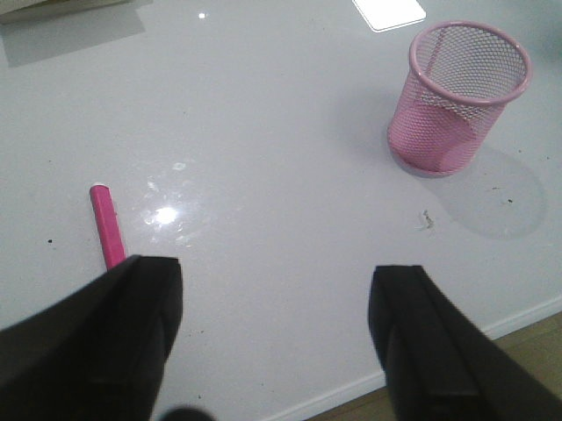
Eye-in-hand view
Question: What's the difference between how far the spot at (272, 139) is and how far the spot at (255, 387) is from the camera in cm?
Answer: roughly 11.0 centimeters

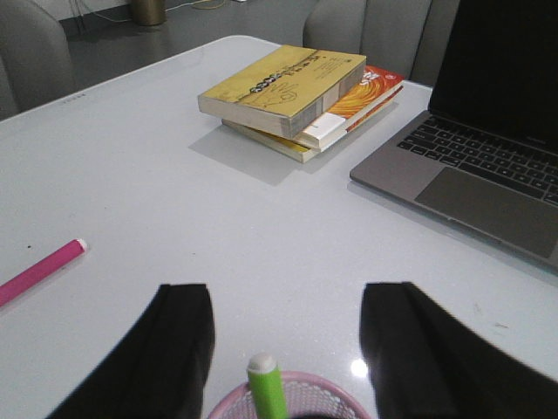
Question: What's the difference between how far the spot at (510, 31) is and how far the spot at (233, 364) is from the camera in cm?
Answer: roughly 17.8 centimeters

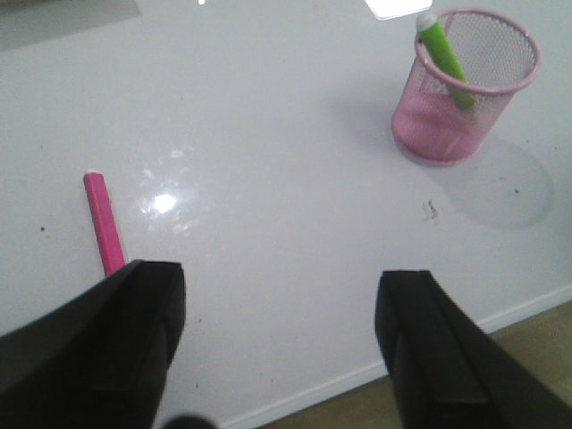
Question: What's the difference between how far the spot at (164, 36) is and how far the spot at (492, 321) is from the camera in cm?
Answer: roughly 14.3 centimeters

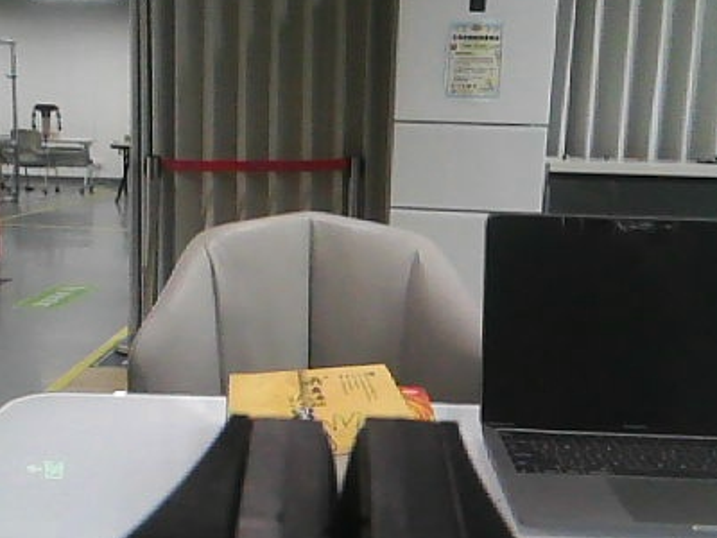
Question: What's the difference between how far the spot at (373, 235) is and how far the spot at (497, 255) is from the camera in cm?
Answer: roughly 38.0 centimeters

